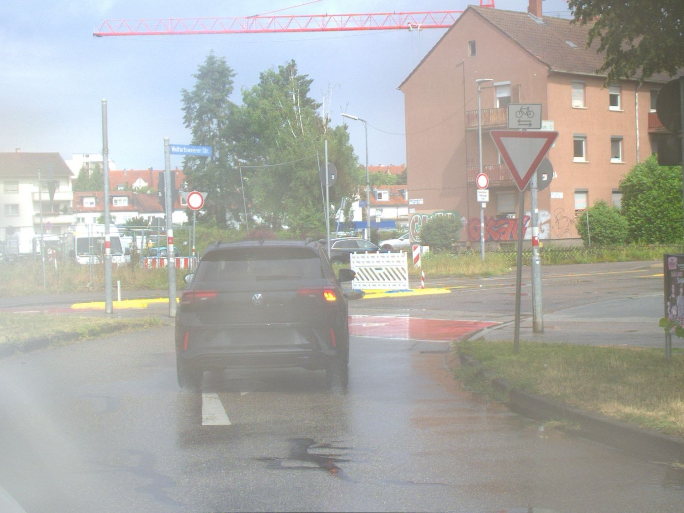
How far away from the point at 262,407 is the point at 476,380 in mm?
2827

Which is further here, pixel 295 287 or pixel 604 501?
pixel 295 287

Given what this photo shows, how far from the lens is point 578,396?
12.9 meters

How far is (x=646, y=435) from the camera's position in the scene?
1063cm

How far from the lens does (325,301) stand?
14.2m

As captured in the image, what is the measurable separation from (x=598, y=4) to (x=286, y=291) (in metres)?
4.74

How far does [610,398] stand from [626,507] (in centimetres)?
446

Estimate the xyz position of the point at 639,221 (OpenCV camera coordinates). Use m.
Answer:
(14.24, -1.67, 70.35)

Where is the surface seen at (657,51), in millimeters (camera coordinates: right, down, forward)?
(3299, -2135, 15389)

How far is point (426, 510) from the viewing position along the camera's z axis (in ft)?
27.5

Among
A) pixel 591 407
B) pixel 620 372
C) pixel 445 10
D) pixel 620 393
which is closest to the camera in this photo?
pixel 591 407

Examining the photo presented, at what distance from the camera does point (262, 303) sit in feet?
46.6

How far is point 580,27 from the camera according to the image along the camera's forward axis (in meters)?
17.5

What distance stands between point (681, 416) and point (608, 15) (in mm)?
6164

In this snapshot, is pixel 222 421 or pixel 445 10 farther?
pixel 445 10

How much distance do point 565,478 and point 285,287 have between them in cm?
536

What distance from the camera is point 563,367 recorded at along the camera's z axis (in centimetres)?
1570

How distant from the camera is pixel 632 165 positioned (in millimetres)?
77643

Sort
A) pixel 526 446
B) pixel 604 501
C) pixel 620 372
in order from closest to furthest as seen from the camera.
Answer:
pixel 604 501 < pixel 526 446 < pixel 620 372

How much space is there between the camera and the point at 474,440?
11.0 m

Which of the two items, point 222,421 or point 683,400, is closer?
point 683,400

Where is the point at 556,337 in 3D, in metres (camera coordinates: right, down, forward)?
(3.16, 1.19, 21.66)

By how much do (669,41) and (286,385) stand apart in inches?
213
